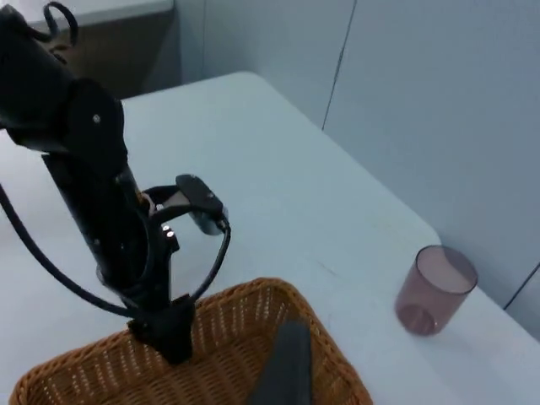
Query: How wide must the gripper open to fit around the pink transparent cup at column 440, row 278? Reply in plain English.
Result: Maybe 6.5 cm.
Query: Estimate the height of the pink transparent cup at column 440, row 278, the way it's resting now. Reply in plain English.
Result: It stands 10.0 cm high.
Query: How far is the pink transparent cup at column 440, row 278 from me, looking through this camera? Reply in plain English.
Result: Maybe 59.7 cm.
